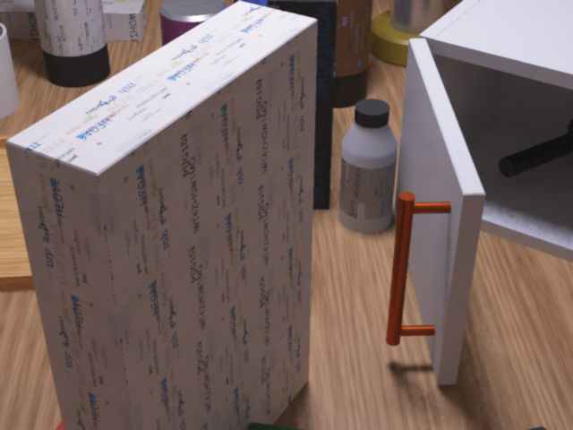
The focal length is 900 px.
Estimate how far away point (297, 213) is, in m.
0.56
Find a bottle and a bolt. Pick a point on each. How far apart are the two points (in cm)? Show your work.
Bottle: pixel (368, 169), depth ≈ 78.3 cm
Bolt: pixel (537, 154), depth ≈ 85.3 cm
Difference across the image ≈ 16.7 cm
Depth difference = 85.3 - 78.3 = 7.0 cm
Straight-line distance = √(difference across the image² + depth difference²) = √(16.7² + 7.0²) = 18.1 cm
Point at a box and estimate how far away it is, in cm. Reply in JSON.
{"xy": [179, 229], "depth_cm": 44.6}
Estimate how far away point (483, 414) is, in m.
0.65
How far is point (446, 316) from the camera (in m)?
0.63
